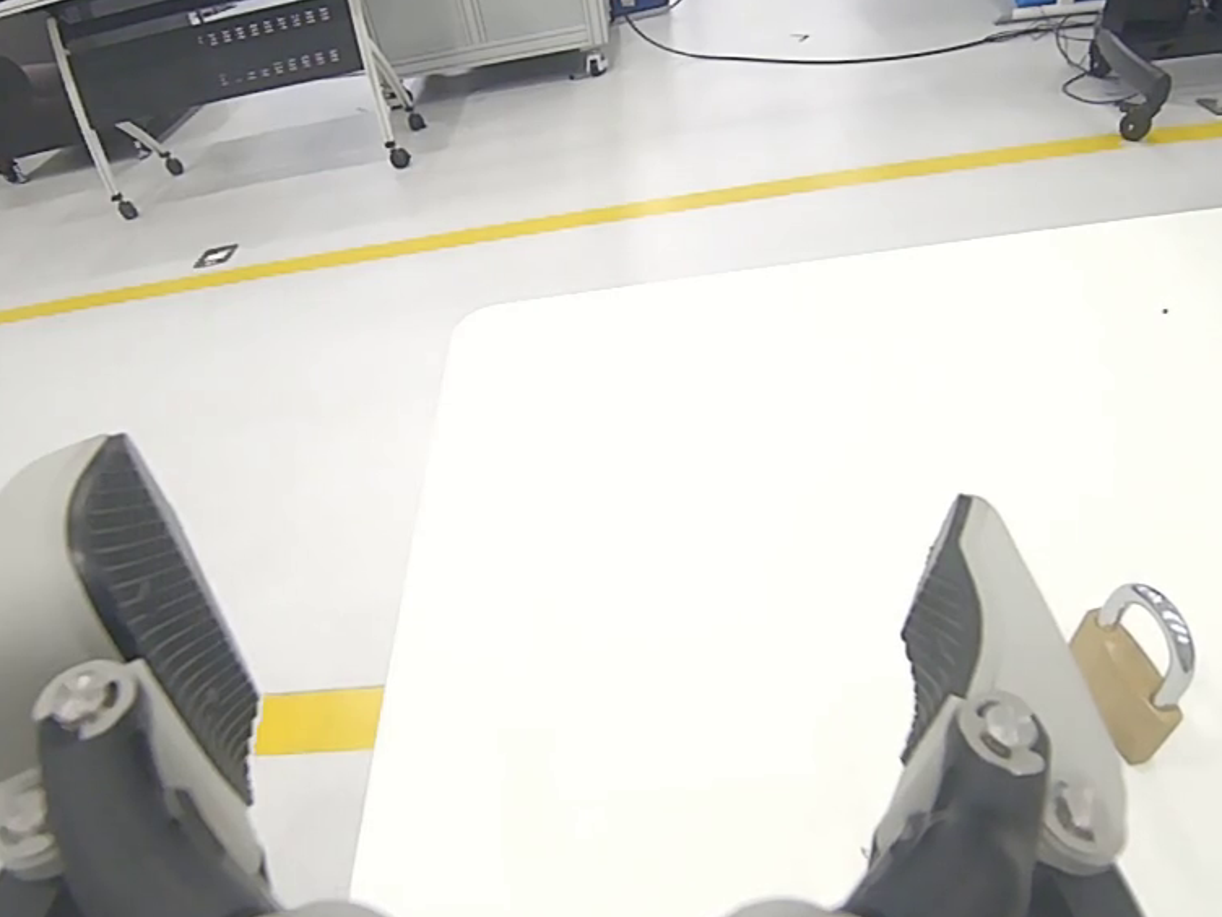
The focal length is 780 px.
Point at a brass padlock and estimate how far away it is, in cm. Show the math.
Pixel: (1138, 703)
Edge pixels: (1110, 597), (1172, 730)
Apparent size = sqrt((1172 - 1110)^2 + (730 - 597)^2) = 147 px
Physical size: about 4.7 cm
Depth = focal length * physical size / apparent size = 780 * 4.7 / 147 = 24.9 cm
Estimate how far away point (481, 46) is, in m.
3.06
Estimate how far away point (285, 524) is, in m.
1.49
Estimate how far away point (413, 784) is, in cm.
30.5
